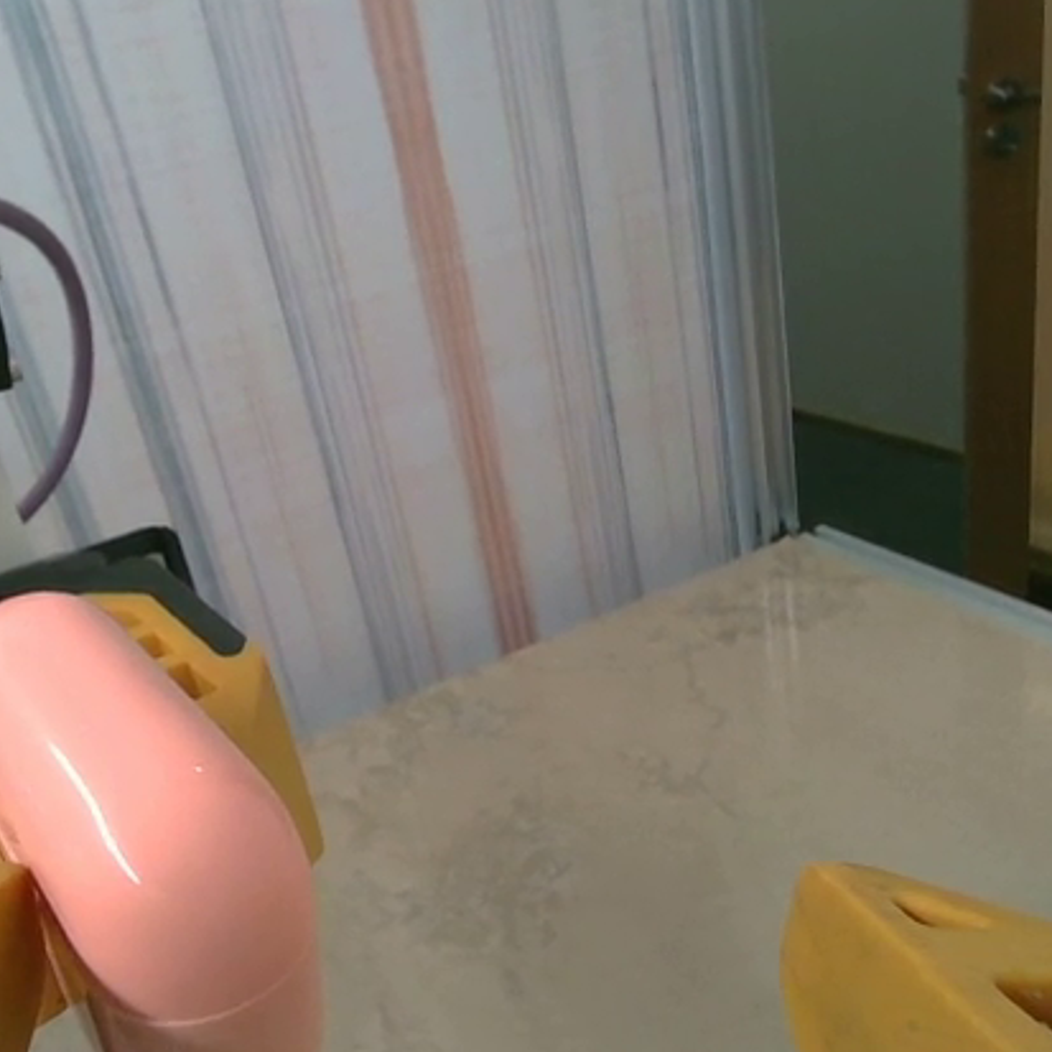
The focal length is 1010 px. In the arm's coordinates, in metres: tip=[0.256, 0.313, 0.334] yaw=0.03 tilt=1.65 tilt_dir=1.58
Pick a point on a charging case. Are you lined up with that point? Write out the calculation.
Charging case: at (146, 864)
Where the gripper would land if lowered straight down: below the image
Offset right in the image ≈ -0.020 m
Offset up in the image ≈ -0.005 m (measured parallel to the ground, though from here the point appears above the landing spot)
Image right, in the arm's axes = (cos(yaw), sin(yaw)) = (cos(0.03), sin(0.03)) = (1.000, 0.030)
Image up, in the arm's axes = (-sin(yaw), cos(yaw)) = (-0.030, 1.000)
Move = offset right × image right + offset up × image up = -0.020 × (1.000, 0.030) + (-0.005) × (-0.030, 1.000) = (-0.020, -0.006) m
Goal = tip + move = (0.256, 0.313) + (-0.020, -0.006) = (0.236, 0.307) m
Length of the move = √((-0.020)² + (-0.006)²) = 0.021 m
Lined up (within 0.02 m)? 0.021 ≥ 0.02, so no
